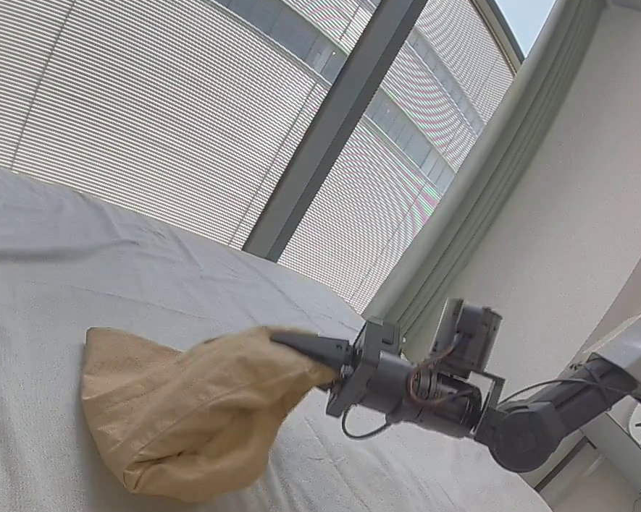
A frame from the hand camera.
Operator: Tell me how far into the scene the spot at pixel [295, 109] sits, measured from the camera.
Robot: 1483 millimeters
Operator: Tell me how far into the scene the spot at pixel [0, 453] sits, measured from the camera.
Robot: 178 millimeters
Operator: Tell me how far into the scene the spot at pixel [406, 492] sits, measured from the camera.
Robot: 478 millimeters
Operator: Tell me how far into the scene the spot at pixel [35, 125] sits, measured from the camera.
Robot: 930 millimeters
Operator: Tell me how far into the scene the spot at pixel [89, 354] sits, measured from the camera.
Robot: 324 millimeters
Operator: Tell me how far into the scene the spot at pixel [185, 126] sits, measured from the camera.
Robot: 1240 millimeters
